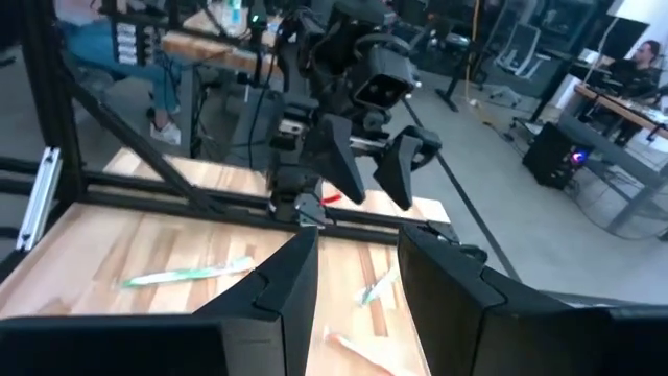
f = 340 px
If you stretched a string from the surface at x=501, y=100 straight to the surface at x=468, y=27, how long would it be? Approximately 1.32 m.
If you stretched a string from the surface at x=508, y=48 straight to the surface at x=576, y=133, how long would it be? Approximately 2.18 m.
If you stretched a string from the surface at x=571, y=206 straight to the surface at x=538, y=245, how long would it be? Approximately 0.94 m.
Is the surface at x=501, y=100 further away from the camera than the surface at x=576, y=133? yes
For this image, is the camera closer to the surface at x=468, y=27 or not, when compared with the surface at x=571, y=206? no
camera to the surface at x=508, y=48 distance pls It's about 4.68 m away.
